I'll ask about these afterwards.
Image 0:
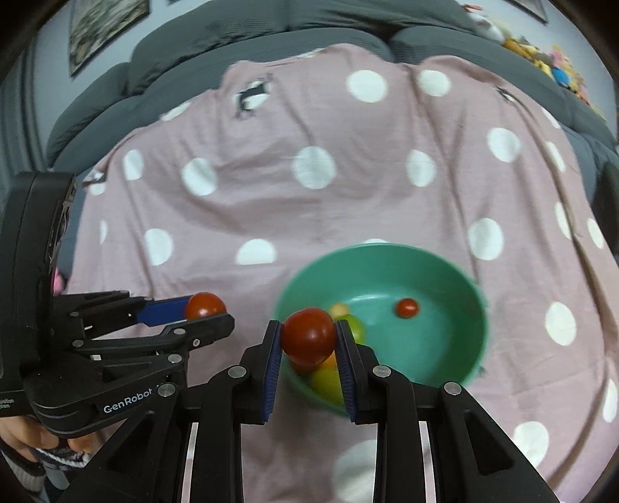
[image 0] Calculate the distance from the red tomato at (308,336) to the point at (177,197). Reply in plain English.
They're about 16 in apart.
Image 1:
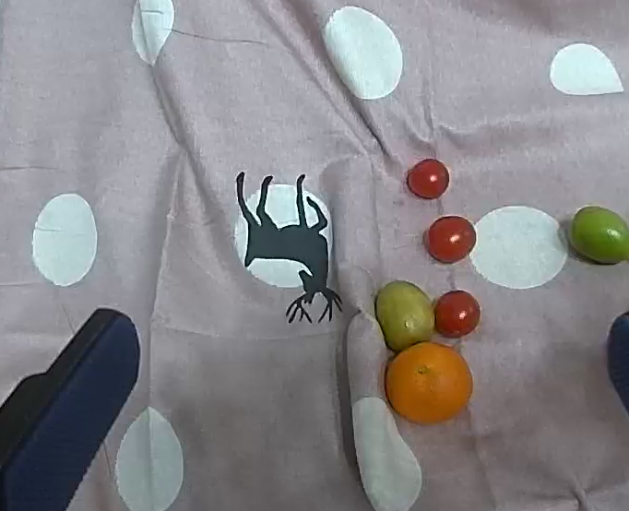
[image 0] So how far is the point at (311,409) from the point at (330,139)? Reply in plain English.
About 15 in apart.
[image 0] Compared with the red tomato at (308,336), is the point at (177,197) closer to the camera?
no
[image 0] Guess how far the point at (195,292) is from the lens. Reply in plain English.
15 in.
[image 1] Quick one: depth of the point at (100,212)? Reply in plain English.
It's roughly 16 in from the lens.
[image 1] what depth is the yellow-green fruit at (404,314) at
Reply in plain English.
It's 13 in away.
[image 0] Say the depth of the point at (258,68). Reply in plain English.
About 14 in.
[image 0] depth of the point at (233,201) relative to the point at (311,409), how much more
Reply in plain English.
7 in, approximately.
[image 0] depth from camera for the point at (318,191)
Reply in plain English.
It's roughly 15 in from the lens.
